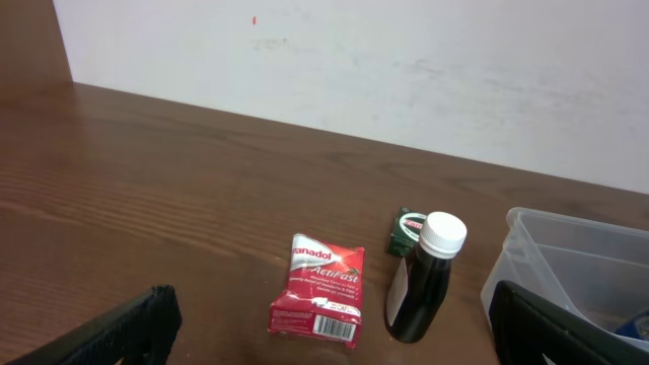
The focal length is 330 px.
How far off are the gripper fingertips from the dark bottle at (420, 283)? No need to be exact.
17 cm away.
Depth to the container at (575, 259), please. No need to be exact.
Maybe 28 cm.
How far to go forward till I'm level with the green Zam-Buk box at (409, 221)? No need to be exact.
Roughly 25 cm ahead of the tips.
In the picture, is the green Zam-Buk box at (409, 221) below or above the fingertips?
The green Zam-Buk box at (409, 221) appears above the fingertips in the picture.
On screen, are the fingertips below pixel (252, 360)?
No.
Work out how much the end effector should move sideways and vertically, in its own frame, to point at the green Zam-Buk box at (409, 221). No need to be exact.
Move 9 cm right and 13 cm down.
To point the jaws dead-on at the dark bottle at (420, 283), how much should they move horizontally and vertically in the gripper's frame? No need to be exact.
Move 7 cm right and 10 cm down.
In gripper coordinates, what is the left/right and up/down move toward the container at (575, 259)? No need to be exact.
It's 22 cm right and 11 cm down in the gripper's frame.
